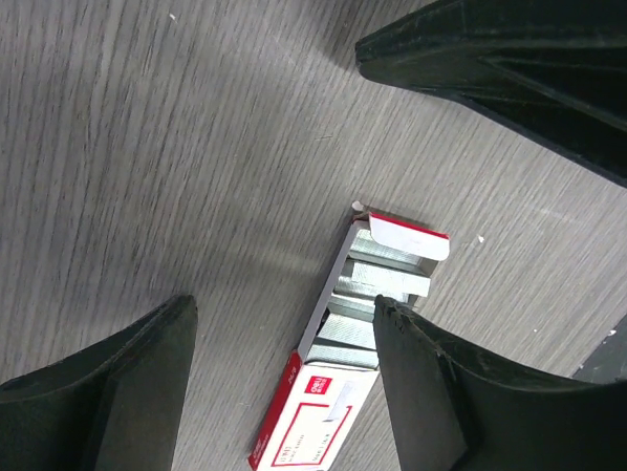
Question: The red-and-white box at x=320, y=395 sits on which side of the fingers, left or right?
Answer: right

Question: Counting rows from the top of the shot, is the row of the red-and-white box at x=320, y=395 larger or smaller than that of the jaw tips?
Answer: larger

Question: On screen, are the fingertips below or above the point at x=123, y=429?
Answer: above

